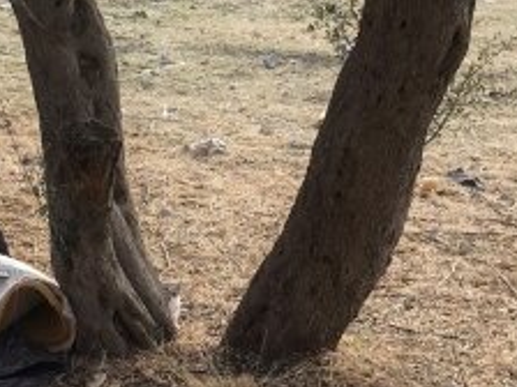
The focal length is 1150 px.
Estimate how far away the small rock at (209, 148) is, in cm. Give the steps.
Edges: (186, 152), (226, 143)
Real size ≈ 22.2 cm
Size in the image = sqrt((226 - 186)^2 + (152 - 143)^2) = 41 px
Distance = focal length * real size / size in the image = 1150 * 22.2 / 41 = 622.7 cm
